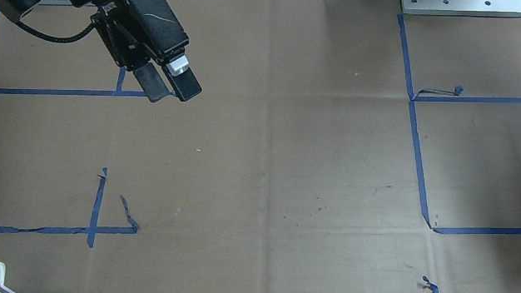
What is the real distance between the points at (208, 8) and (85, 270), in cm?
50.3
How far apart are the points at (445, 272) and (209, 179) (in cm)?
37.8
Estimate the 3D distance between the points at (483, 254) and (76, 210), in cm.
60.3
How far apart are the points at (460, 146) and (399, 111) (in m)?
0.115
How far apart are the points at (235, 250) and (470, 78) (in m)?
0.502
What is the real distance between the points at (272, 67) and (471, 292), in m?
0.486
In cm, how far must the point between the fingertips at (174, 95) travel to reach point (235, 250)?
33.0
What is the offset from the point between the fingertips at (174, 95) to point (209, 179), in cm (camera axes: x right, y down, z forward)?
-2.2, 10.2, 31.7
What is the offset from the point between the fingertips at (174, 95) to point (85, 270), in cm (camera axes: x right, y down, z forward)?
-18.1, 22.4, 23.6
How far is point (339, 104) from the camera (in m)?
0.975
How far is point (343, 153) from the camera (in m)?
0.923
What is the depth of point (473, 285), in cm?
82.9
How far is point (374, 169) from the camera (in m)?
0.912
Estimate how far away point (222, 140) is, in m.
0.928
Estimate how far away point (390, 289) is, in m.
0.821
